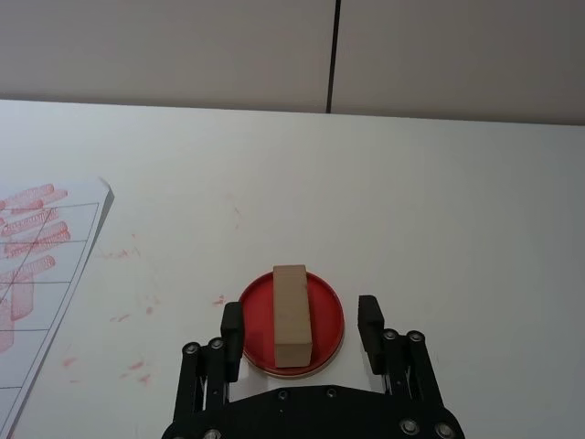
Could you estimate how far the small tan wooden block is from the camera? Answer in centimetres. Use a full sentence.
The distance between the camera and the small tan wooden block comes out to 18 cm.
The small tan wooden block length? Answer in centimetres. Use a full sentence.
From one end to the other, the small tan wooden block is roughly 5 cm.
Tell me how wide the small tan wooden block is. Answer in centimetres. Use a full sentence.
The true width of the small tan wooden block is 2 cm.
